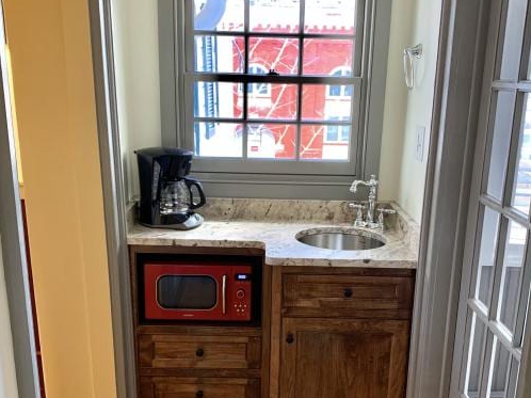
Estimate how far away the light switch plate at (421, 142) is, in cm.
235.5
